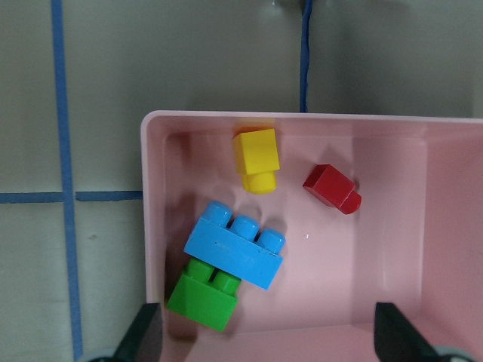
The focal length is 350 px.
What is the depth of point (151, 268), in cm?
27.1
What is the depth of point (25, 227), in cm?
34.5
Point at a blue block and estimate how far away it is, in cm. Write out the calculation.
Location: (232, 249)
Endpoints: (196, 224), (279, 266)
Size in the image = √((279 - 196)² + (266 - 224)²) = 93 px
Physical size ≈ 9.4 cm
Distance = focal length · physical size / size in the image = 350 · 9.4 / 93 = 35.4 cm
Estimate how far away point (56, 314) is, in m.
0.357
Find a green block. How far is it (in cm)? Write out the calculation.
Location: (204, 297)
Endpoints: (178, 281), (234, 308)
Size in the image = √((234 - 178)² + (308 - 281)²) = 62 px
Physical size ≈ 6.2 cm
Distance = focal length · physical size / size in the image = 350 · 6.2 / 62 = 35.0 cm
